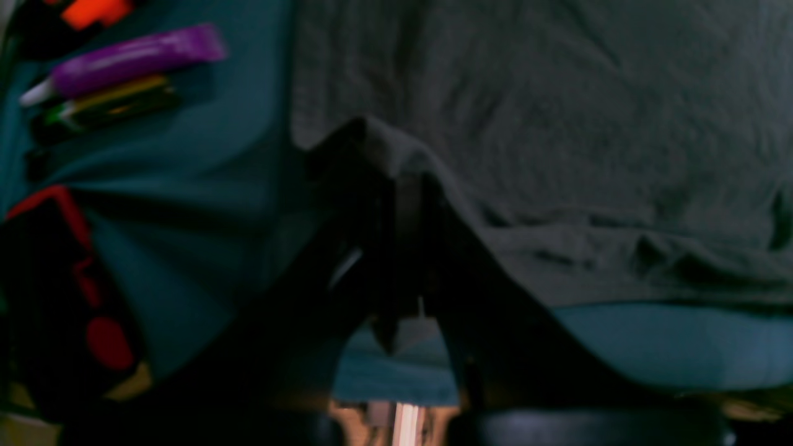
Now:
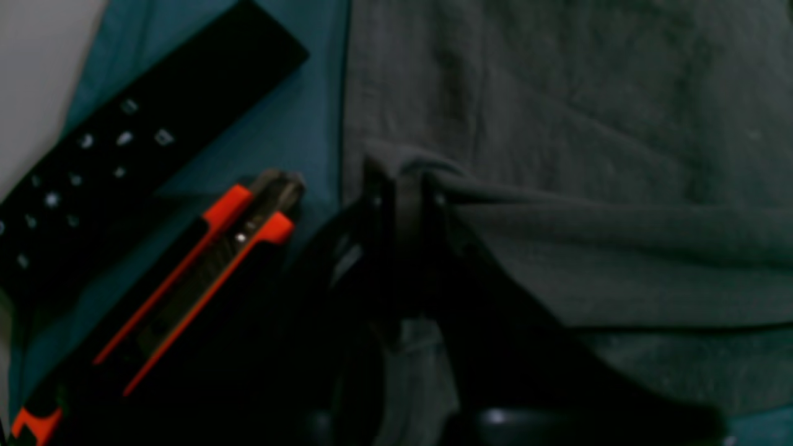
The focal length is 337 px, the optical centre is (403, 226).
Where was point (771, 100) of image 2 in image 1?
out of view
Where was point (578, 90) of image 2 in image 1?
out of view
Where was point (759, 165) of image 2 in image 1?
out of view
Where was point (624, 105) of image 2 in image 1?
out of view
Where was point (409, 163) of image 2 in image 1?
moved
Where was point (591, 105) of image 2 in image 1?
out of view
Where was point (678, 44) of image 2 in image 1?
out of view
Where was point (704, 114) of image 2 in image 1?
out of view
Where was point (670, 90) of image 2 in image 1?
out of view
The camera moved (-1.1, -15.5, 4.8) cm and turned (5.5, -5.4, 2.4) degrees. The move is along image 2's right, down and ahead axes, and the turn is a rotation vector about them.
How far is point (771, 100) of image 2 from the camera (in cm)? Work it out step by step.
Same point in image 1: out of view, so can't triangulate
Depth by eye: about 16.9 cm
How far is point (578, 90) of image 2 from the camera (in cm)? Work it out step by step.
Same point in image 1: out of view, so can't triangulate
Depth by eye: about 16.3 cm
